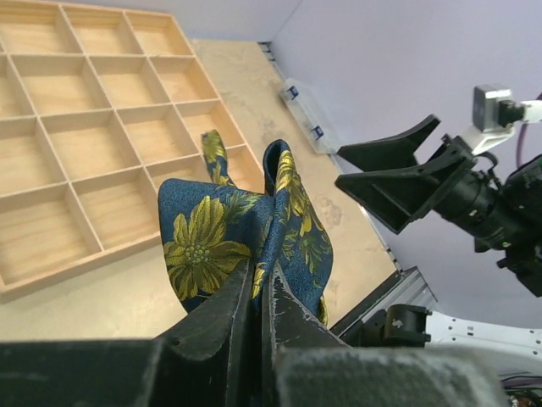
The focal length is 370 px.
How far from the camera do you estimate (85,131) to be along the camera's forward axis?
23.28 inches

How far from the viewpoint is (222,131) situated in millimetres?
751

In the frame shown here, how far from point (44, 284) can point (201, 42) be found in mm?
636

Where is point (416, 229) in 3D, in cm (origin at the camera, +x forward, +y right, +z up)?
(88.6, 35.6, -6.3)

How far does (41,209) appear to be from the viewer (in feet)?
1.66

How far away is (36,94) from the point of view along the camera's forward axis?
575 millimetres

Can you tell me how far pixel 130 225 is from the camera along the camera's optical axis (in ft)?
1.85

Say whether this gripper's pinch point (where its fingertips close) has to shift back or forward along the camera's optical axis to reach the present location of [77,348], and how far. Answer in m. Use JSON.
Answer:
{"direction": "back", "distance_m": 0.115}

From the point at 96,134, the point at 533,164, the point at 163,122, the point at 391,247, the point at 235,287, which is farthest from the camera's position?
the point at 391,247

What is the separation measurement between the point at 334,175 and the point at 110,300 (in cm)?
58.8

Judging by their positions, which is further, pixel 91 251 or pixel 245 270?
pixel 91 251

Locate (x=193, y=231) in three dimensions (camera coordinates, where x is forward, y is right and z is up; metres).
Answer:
(0.149, -0.031, -0.011)

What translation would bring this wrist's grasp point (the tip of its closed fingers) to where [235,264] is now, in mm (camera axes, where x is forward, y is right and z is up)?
(-4, -10, 1)

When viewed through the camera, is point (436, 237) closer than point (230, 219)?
No

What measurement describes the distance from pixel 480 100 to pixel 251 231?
1.040ft

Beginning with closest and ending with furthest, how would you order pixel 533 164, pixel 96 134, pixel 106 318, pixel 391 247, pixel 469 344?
pixel 533 164 → pixel 106 318 → pixel 469 344 → pixel 96 134 → pixel 391 247

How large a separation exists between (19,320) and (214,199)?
1.406 ft

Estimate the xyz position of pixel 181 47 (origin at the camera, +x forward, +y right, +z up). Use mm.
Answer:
(770, -188, 328)

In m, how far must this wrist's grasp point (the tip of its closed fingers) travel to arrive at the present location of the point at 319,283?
0.05

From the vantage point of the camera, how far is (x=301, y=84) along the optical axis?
95.6 cm

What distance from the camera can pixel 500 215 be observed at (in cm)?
37.4

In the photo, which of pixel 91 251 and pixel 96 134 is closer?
pixel 91 251

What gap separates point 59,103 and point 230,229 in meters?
0.57

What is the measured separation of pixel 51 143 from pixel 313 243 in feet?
1.55

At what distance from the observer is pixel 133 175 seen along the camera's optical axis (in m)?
0.58

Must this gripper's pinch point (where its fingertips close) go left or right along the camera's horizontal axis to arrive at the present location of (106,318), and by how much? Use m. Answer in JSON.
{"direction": "left", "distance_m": 0.218}

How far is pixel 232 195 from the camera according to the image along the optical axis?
0.15 m
